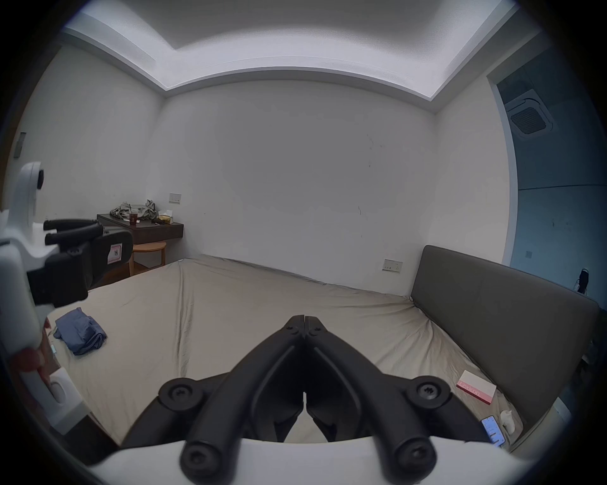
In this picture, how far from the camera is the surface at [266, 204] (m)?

1.470

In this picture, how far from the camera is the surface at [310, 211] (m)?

1.445

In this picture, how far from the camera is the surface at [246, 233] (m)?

1.517

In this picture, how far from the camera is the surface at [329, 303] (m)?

1.108

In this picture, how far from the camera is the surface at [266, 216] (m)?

1.483

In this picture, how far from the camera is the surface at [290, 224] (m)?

1.472

